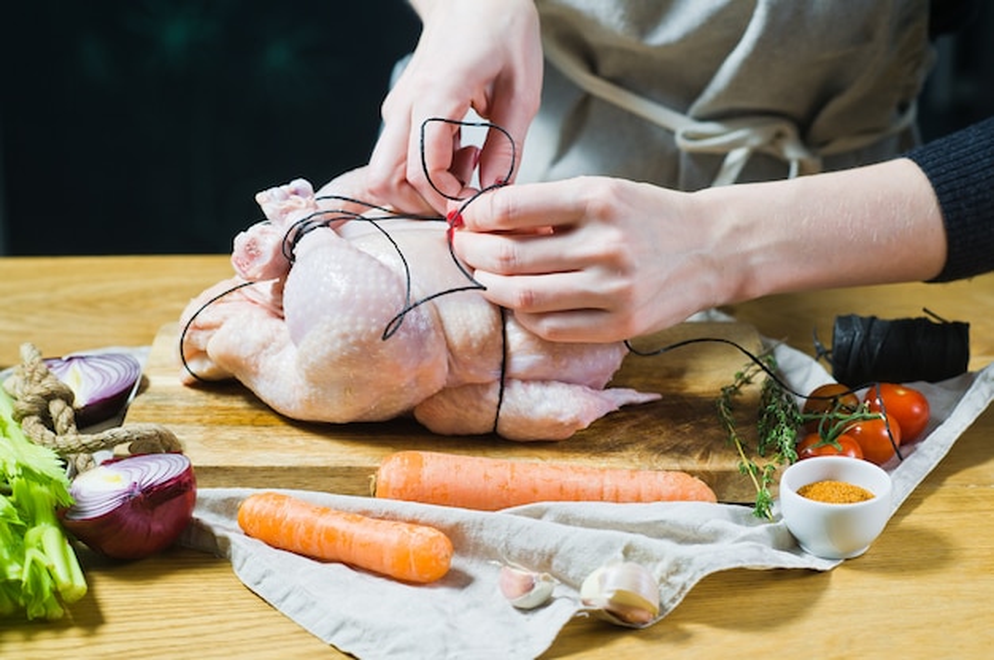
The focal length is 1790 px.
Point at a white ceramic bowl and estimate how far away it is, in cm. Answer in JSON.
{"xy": [836, 518], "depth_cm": 93.5}
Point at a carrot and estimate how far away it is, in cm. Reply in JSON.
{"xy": [523, 483], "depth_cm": 99.4}
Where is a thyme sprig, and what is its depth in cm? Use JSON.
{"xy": [767, 429], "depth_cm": 105.9}
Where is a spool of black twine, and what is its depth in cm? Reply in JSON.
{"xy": [897, 349], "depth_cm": 112.7}
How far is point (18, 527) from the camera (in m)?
0.90
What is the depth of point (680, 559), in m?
0.92
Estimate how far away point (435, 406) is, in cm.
105.1
